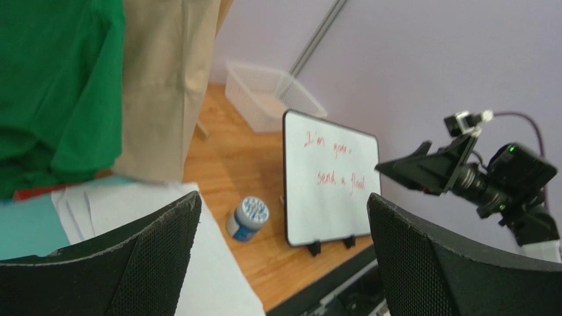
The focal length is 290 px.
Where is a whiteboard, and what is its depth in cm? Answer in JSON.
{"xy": [329, 177], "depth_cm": 70.9}
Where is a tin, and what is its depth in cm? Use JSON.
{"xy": [249, 218], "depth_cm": 53.5}
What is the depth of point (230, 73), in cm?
87.5
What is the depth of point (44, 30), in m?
0.314
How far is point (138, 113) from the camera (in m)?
0.446
